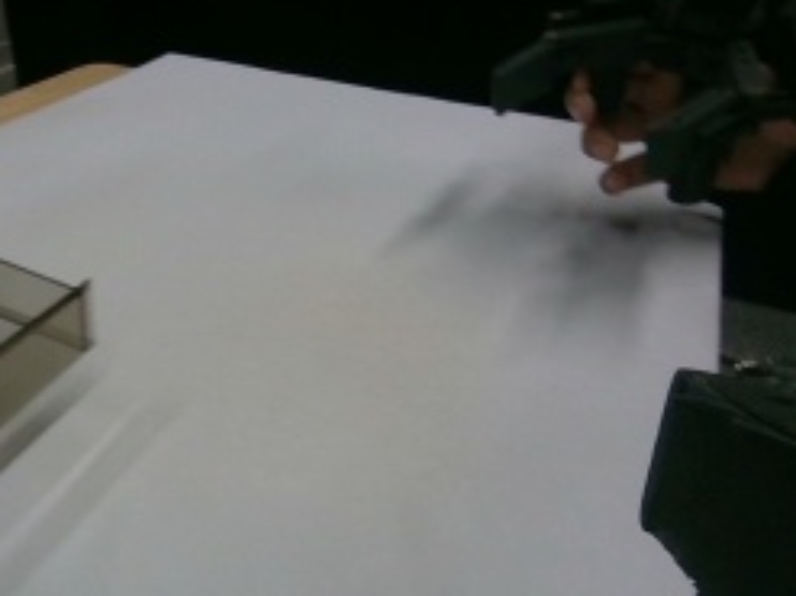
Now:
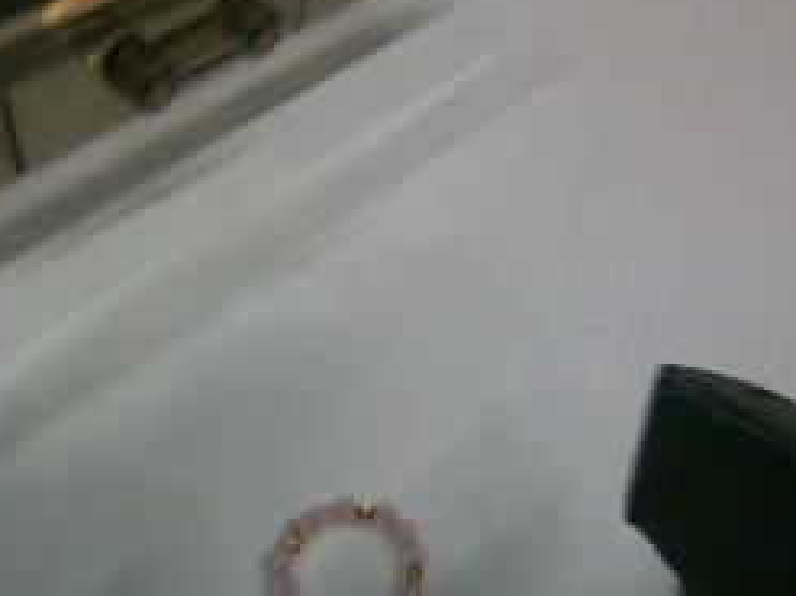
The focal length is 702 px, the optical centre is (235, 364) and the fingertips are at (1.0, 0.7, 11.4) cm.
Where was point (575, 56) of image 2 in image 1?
[182, 403]
